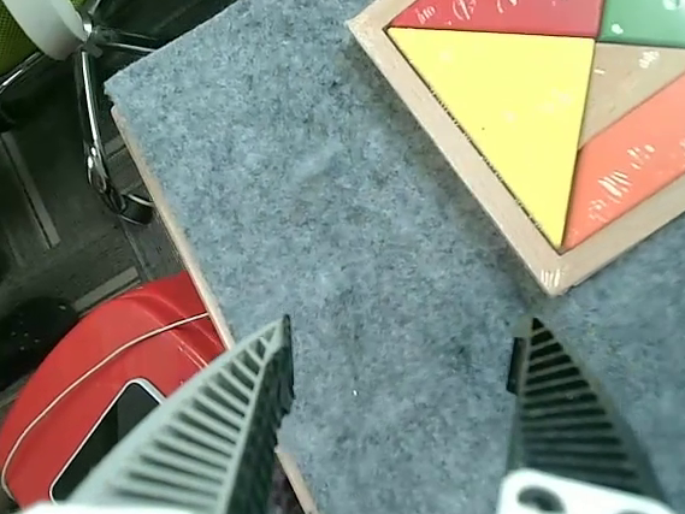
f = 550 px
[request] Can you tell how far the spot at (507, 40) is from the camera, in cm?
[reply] The spot at (507, 40) sits about 17.6 cm away.
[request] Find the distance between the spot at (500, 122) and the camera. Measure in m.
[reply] Looks like 0.176 m.
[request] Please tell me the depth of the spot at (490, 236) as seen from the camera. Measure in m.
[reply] It's about 0.185 m away.
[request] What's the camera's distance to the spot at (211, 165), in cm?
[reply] About 20.2 cm.
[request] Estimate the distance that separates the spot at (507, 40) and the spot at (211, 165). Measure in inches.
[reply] Roughly 4.4 in in a straight line.
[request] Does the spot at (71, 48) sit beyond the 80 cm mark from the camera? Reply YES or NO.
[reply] NO.
